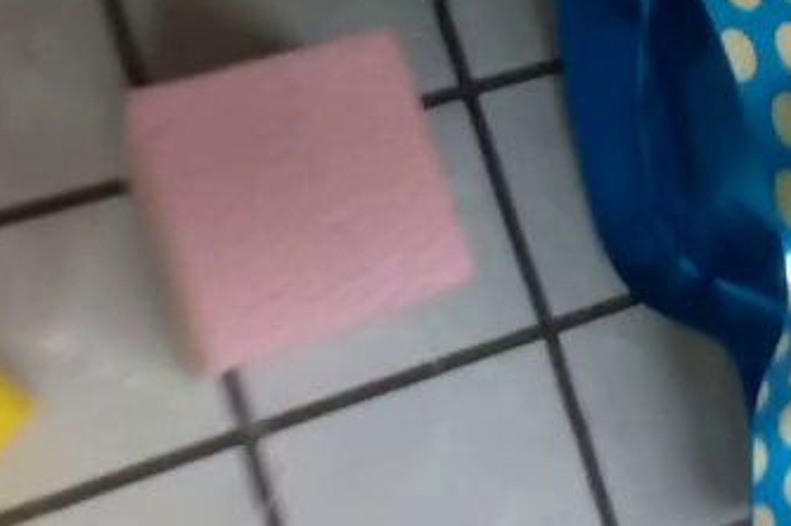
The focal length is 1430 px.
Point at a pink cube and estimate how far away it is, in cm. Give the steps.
Pixel: (287, 171)
Opposite edges: (158, 239), (434, 145)
Size in the image = sqrt((434 - 158)^2 + (239 - 145)^2) = 292 px
True size: about 3.7 cm
Distance from the camera = focal length * true size / size in the image = 1430 * 3.7 / 292 = 18.1 cm
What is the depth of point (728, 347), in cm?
22.9
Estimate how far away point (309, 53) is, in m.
0.19
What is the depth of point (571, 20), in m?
0.23
